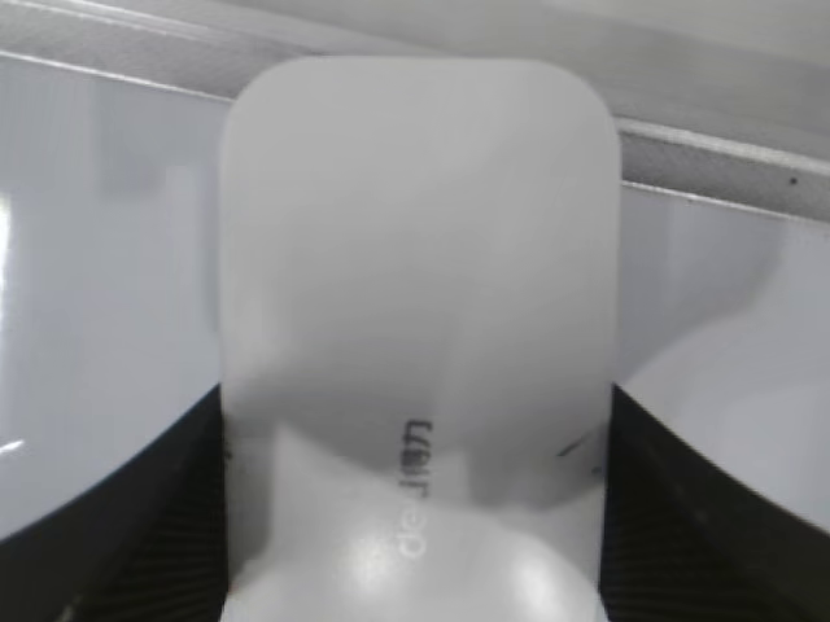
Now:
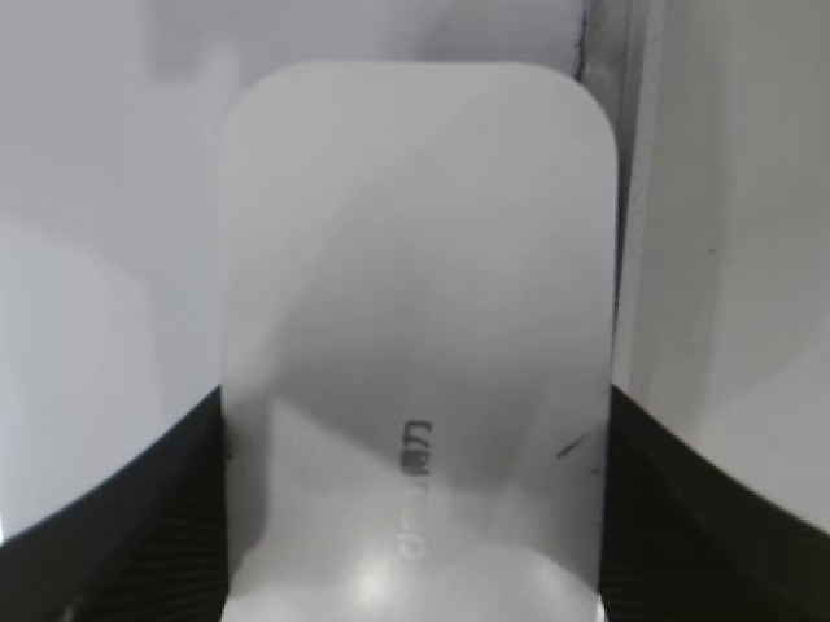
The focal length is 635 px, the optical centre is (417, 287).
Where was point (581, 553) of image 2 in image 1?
moved
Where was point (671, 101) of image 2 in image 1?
out of view
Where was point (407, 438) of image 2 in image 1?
moved
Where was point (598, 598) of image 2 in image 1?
moved
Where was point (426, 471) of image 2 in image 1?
moved
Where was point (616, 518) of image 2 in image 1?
on the gripper
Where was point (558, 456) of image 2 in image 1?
moved
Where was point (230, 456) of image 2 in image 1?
on the gripper
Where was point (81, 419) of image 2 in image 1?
out of view
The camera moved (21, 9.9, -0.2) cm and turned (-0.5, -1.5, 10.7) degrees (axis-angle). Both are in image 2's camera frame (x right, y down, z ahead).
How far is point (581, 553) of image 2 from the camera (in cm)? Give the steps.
Same point in image 1: it moved, so can't triangulate
Estimated depth ≈ 10.0 cm
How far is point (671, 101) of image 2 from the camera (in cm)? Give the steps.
Same point in image 1: out of view, so can't triangulate
Estimated depth ≈ 15.0 cm
